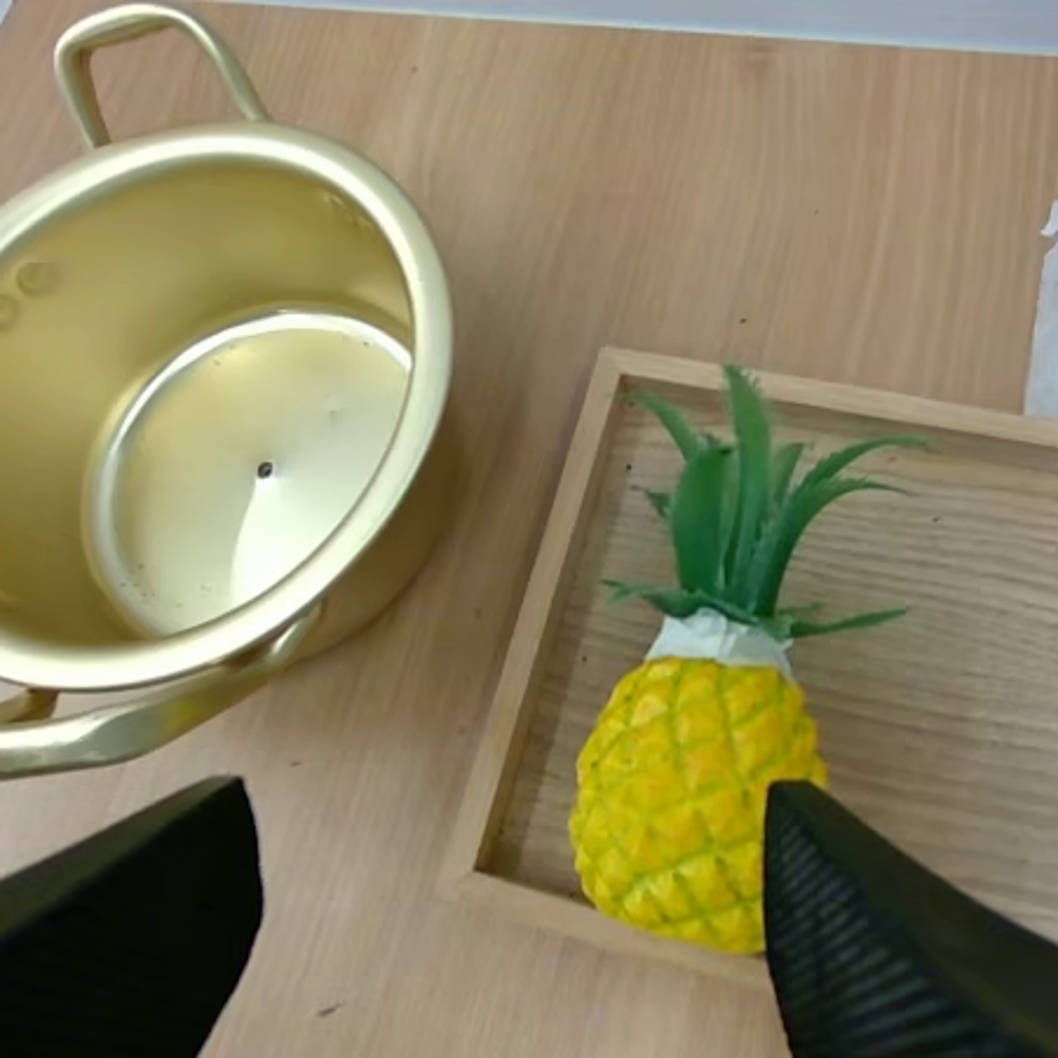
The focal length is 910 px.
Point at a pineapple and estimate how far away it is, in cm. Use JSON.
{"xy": [707, 726], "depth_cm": 19.0}
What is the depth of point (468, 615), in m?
0.276
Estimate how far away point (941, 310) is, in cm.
28.1
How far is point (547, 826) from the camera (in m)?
0.244
